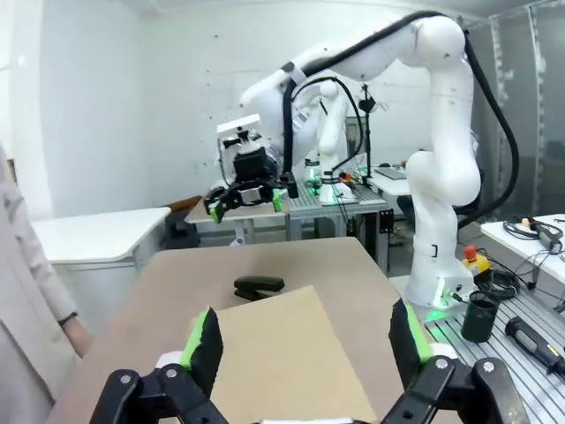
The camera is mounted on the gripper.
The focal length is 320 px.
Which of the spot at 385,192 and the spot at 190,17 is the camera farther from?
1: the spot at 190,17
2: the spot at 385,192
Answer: 1
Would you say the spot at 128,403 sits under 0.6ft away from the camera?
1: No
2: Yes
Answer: 2
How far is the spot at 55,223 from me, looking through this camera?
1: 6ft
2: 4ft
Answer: 2
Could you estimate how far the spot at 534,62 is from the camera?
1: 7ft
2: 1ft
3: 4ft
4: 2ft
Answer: 1
